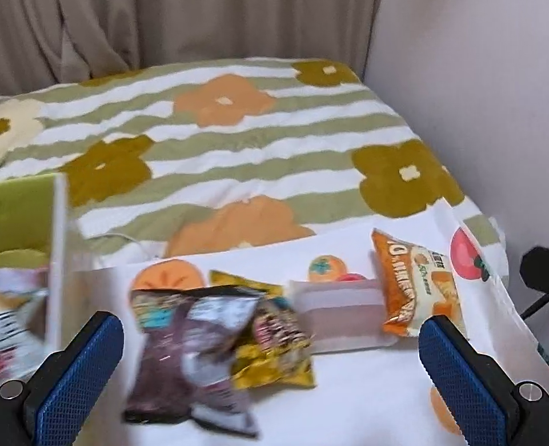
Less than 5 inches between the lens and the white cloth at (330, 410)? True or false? False
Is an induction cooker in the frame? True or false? False
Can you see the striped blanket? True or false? True
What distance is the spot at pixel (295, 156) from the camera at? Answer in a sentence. The spot at pixel (295, 156) has a depth from the camera of 34.2 inches.
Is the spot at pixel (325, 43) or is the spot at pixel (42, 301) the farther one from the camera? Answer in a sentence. Between the spot at pixel (325, 43) and the spot at pixel (42, 301), the greater distance from the camera belongs to the spot at pixel (325, 43).
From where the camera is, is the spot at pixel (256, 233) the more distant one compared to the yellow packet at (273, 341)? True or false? True
